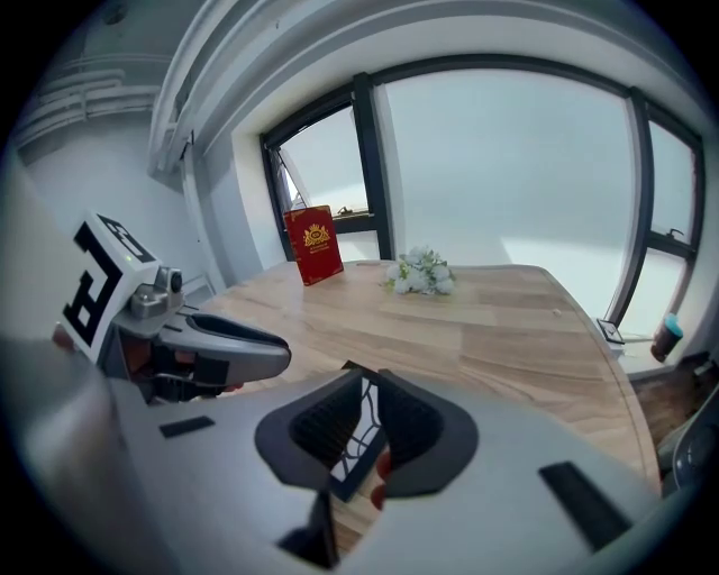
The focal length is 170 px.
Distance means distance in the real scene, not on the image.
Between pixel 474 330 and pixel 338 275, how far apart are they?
1.640 ft

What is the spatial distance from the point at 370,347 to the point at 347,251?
0.96m

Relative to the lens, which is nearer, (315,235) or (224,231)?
(315,235)

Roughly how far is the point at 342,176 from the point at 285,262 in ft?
2.34

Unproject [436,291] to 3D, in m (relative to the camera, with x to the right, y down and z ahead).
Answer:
(0.185, 0.016, 0.414)

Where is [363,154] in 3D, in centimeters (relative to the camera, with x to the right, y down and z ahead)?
(-0.5, -72.2, 79.9)

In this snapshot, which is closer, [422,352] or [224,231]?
[422,352]

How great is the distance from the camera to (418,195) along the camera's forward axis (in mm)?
877

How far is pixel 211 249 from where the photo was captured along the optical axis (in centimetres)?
129.2

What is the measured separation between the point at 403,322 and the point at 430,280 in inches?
5.55

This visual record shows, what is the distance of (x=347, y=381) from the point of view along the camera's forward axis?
0.09 metres

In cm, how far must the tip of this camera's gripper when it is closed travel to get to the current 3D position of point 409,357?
18.2

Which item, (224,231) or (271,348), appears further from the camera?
(224,231)

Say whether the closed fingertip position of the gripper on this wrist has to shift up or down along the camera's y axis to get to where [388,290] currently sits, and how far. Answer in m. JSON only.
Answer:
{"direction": "up", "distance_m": 0.038}

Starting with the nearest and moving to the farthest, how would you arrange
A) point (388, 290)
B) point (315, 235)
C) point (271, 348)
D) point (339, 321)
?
1. point (271, 348)
2. point (339, 321)
3. point (388, 290)
4. point (315, 235)

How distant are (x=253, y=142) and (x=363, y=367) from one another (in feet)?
5.50

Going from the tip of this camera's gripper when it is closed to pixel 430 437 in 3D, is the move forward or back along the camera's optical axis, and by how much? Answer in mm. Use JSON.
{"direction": "back", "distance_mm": 55}

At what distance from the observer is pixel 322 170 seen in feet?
3.59

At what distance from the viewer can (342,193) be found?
1155 mm

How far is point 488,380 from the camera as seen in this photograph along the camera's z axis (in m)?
0.19

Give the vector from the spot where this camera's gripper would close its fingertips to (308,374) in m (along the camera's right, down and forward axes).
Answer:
(-0.085, 0.094, 0.145)

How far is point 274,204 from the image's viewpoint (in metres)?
1.21

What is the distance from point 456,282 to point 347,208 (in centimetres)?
103.1

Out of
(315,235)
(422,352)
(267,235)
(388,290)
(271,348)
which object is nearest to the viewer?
(271,348)

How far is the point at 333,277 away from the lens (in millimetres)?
642

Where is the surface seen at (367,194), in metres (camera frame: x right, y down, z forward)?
(0.021, -0.515, 0.897)

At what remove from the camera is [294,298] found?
1.727ft
